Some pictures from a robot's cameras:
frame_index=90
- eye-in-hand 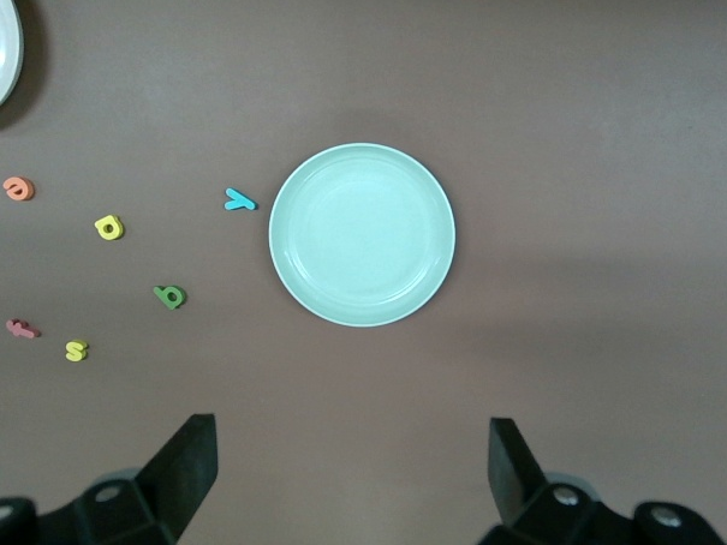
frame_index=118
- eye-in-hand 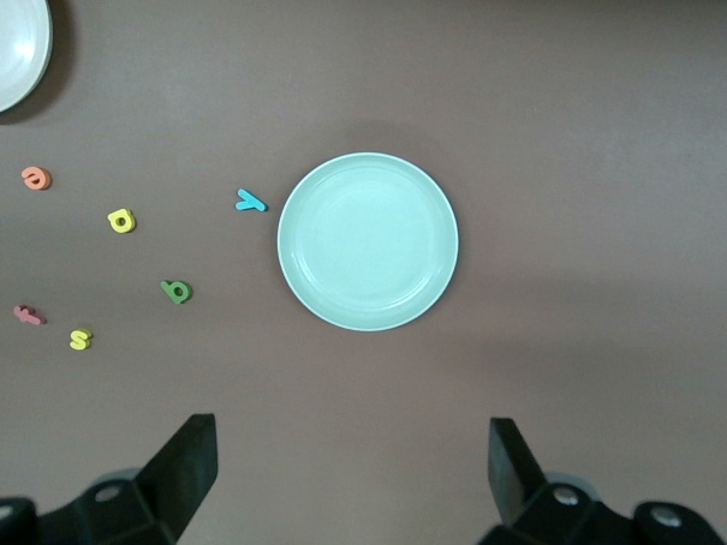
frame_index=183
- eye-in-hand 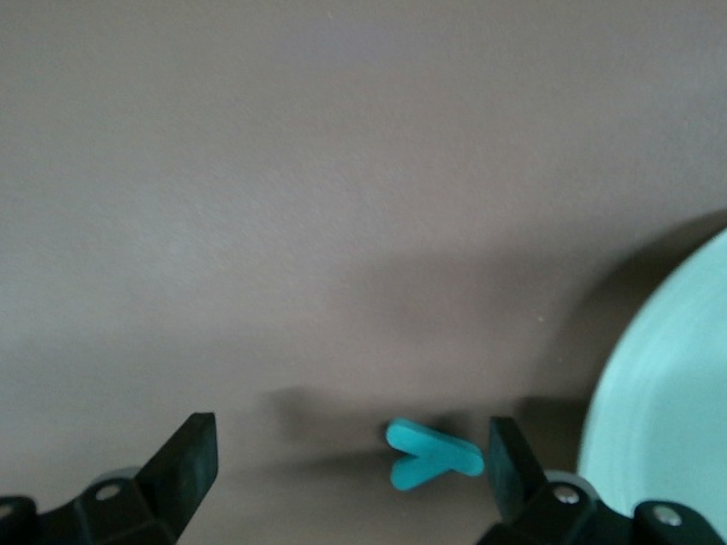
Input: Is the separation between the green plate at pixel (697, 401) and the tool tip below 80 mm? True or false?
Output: False
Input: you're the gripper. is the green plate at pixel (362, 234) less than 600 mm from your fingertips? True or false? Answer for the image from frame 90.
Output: True
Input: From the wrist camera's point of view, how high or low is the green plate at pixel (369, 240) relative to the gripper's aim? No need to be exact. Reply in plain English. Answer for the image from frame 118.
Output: From the hand camera's perspective, the green plate at pixel (369, 240) is offset from the gripper centerline by 37 mm up.
